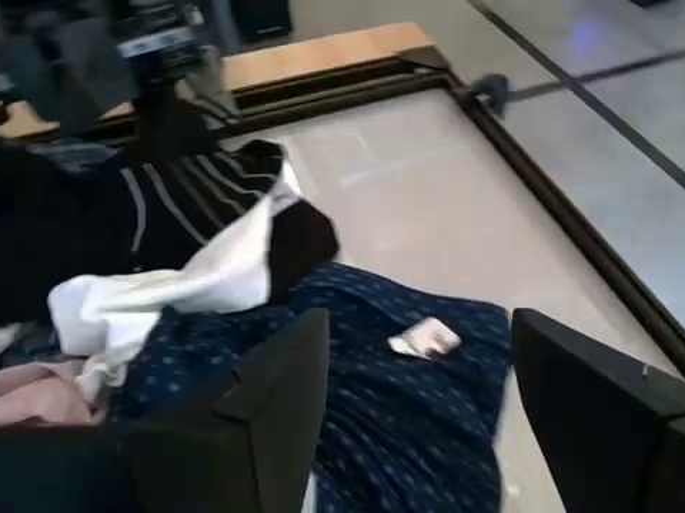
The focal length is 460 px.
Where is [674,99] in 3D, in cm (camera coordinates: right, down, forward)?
(152.0, -72.4, 200.2)

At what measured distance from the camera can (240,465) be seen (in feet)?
0.182

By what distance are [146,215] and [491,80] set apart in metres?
0.453

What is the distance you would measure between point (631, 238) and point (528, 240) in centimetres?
135.3

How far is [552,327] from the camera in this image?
0.300ft

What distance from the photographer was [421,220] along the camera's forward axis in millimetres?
481

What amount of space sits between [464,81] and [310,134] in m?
0.222

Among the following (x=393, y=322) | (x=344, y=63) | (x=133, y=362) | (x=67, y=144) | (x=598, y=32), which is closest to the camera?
(x=133, y=362)

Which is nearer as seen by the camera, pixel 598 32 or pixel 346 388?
pixel 346 388

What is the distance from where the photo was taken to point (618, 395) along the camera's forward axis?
0.212 ft

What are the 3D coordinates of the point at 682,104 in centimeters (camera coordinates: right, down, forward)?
(153.7, -68.7, 196.9)

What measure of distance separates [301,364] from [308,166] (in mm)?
481

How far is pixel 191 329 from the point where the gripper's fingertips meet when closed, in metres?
0.249

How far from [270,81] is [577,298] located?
47.6 cm

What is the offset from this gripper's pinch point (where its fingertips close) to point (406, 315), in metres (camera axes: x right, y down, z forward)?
(0.035, 0.031, 0.282)

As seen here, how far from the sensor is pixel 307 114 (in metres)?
0.599

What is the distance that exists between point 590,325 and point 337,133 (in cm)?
35.9

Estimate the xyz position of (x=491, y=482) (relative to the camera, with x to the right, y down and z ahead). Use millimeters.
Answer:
(103, 156, 313)

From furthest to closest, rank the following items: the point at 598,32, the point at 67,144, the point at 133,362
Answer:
the point at 598,32
the point at 67,144
the point at 133,362

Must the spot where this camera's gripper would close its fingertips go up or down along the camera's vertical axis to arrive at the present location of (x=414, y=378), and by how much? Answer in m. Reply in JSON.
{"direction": "down", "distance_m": 0.073}

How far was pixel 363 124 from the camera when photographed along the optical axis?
584mm

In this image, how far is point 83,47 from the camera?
0.321 metres

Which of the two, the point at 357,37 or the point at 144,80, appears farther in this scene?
the point at 357,37

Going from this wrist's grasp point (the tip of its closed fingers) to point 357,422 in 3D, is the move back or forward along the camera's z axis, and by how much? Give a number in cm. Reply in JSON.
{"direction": "forward", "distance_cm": 21.8}

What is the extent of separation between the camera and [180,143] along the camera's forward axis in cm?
41.6

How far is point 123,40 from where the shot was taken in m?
0.339
